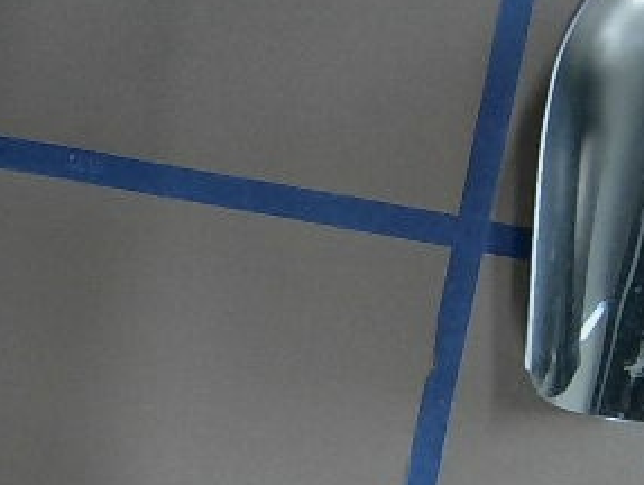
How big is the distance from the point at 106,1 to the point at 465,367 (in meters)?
0.157

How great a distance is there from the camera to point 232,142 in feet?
1.047

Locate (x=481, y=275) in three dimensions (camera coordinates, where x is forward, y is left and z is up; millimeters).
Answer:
(327, -49, -10)

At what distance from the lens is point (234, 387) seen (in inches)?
12.59

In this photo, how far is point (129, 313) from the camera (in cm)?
31.7

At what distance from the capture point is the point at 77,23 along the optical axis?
315 millimetres

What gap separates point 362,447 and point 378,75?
0.115m

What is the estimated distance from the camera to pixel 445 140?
0.325 metres

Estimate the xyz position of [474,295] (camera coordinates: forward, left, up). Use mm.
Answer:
(327, -47, -17)

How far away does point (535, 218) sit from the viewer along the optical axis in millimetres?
307

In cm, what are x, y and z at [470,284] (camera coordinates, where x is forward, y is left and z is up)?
(32.6, -4.6, -1.3)

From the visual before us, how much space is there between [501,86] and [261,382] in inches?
4.59

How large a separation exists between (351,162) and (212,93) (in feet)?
0.156

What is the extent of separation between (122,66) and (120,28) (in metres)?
0.011

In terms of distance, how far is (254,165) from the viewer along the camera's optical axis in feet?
1.050

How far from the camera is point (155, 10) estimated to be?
1.040 ft

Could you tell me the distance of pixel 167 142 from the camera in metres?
0.317

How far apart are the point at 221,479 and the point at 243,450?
0.012 m
